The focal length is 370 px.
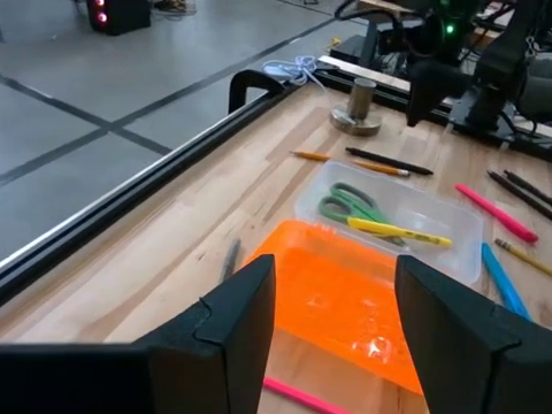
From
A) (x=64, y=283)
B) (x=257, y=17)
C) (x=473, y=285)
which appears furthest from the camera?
(x=257, y=17)

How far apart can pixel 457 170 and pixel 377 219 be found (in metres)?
0.233

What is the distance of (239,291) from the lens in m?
0.081

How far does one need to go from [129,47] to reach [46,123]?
1.402 m

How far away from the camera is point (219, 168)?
1.761 feet

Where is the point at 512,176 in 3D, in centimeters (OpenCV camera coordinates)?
(39.8, -5.2, 59.2)

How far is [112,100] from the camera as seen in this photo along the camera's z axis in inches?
103.14

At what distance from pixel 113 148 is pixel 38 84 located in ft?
3.286

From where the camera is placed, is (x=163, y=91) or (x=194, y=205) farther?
(x=163, y=91)

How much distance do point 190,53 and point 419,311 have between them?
12.241 ft

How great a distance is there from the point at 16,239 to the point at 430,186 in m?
1.667

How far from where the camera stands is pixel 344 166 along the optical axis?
0.519 metres

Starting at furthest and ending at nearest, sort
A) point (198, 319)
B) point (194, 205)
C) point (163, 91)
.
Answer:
point (163, 91)
point (194, 205)
point (198, 319)

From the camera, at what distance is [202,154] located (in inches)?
21.70

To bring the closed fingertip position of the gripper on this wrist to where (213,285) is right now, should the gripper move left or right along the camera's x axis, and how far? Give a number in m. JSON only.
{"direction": "left", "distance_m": 0.082}

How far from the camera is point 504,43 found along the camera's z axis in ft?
1.972

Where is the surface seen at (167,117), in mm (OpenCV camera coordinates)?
(-711, -588, 2523)

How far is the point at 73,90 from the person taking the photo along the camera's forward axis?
8.756ft

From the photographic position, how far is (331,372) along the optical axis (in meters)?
0.322

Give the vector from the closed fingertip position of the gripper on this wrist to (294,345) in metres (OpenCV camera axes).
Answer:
(-0.002, 0.107, 0.230)

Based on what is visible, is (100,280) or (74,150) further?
(74,150)

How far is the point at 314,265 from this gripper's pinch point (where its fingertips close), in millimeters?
306

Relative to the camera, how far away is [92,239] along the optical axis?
0.412 metres

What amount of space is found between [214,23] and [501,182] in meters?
4.244

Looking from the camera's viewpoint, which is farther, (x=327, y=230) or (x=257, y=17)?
(x=257, y=17)

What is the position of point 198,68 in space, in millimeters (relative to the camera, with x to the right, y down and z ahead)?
(-651, -1174, 3220)

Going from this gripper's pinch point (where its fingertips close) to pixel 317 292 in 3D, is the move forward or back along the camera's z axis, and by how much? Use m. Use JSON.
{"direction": "forward", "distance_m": 0.273}
